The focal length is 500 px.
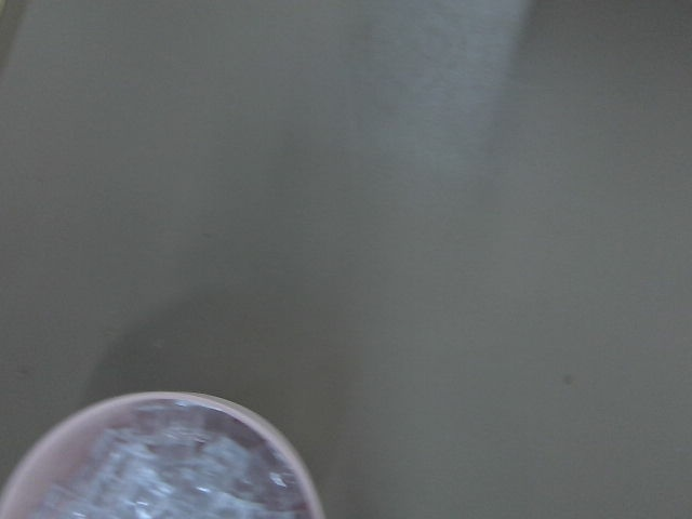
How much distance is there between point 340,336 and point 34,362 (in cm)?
24.8

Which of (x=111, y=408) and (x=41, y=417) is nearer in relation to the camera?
(x=111, y=408)

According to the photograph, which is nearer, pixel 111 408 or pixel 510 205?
pixel 111 408

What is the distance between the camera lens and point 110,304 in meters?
0.402

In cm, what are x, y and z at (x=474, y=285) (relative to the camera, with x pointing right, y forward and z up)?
(9.9, 39.2, -2.2)

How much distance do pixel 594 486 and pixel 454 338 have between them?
0.152 metres

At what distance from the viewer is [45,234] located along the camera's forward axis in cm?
40.7

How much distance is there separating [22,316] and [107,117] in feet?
0.578

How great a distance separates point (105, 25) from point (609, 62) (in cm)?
41.3

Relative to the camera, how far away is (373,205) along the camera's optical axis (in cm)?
39.9

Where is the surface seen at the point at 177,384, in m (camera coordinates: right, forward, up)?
(-0.134, 0.396, -0.100)

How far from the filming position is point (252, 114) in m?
0.407

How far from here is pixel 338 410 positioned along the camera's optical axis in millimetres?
390

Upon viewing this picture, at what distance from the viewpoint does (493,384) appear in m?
0.387

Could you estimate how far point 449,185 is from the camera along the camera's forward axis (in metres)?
0.397

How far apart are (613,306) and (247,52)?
0.355m

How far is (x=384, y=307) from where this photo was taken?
39.4 cm

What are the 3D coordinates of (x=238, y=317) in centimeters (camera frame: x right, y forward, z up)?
(-8.7, 39.7, -4.7)

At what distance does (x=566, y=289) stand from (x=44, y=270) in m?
0.416

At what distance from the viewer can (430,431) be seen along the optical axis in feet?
1.269

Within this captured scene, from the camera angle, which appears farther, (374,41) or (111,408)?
(374,41)
